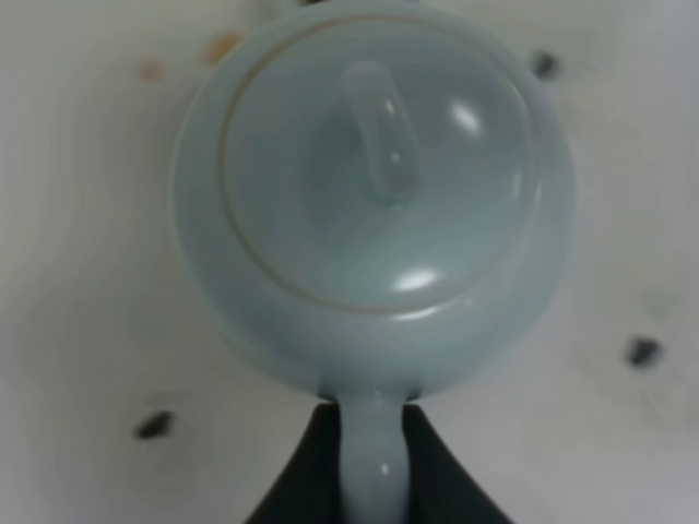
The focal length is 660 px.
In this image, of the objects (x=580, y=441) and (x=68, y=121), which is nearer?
(x=580, y=441)

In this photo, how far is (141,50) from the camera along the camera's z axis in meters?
0.264

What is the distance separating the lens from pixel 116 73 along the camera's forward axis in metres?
0.264

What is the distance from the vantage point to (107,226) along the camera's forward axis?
25.4 centimetres

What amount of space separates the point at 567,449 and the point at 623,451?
17 millimetres

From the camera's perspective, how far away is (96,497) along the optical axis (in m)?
0.241

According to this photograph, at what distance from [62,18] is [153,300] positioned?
12.4 cm

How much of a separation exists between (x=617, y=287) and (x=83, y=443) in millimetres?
195

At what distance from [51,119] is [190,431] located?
13.5 cm

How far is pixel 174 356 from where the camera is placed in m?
0.241

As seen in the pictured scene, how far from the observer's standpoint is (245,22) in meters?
0.257

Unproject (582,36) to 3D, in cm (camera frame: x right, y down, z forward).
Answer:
(8.0, -7.7, 23.2)

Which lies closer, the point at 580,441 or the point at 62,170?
the point at 580,441

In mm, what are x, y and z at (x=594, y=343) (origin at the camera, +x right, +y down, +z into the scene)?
(79, 27, 217)

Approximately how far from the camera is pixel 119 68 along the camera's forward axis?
264 millimetres

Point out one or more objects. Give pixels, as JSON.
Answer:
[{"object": "teapot", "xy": [370, 186]}]

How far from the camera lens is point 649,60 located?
227 mm
